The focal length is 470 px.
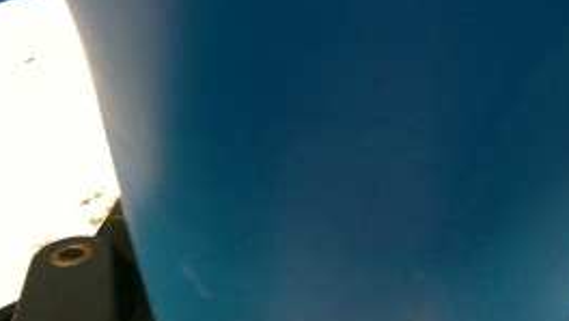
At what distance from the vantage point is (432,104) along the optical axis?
4.1cm

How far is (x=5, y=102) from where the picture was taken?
0.764 feet

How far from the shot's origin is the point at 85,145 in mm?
214

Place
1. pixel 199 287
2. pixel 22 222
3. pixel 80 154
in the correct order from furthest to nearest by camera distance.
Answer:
pixel 80 154
pixel 22 222
pixel 199 287

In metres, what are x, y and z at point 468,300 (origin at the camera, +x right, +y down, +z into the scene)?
(0.022, 0.017, 0.058)

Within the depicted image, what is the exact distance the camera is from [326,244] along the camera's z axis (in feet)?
0.172

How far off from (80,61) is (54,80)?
2.1 centimetres

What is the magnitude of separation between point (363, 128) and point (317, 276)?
0.021 m

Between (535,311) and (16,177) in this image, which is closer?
(535,311)

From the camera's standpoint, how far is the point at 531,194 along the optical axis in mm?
48

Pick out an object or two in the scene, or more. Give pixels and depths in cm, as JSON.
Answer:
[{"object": "blue bottle", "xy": [386, 104], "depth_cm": 4.1}]

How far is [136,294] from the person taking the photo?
0.080m

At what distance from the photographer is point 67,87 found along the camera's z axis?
243mm

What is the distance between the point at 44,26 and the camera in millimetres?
284

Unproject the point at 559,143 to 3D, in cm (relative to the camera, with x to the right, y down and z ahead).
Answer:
(2.5, -0.2, 4.4)

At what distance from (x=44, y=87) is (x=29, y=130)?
0.112 feet

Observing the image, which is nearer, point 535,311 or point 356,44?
point 356,44
